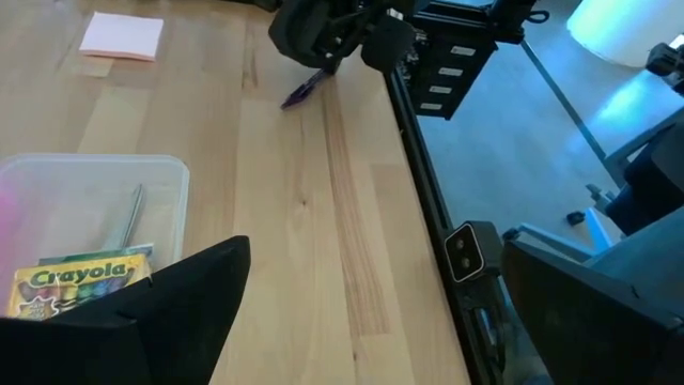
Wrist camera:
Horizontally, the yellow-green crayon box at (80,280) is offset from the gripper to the left.
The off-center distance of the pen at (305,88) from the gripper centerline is 6.1cm to the left.
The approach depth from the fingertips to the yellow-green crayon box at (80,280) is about 9.1cm.
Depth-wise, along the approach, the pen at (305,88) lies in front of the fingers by 34.8cm.
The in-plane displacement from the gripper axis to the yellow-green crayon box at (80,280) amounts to 18.0cm to the left and 7.0cm down.
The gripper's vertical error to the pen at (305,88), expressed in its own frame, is 3.5cm up.
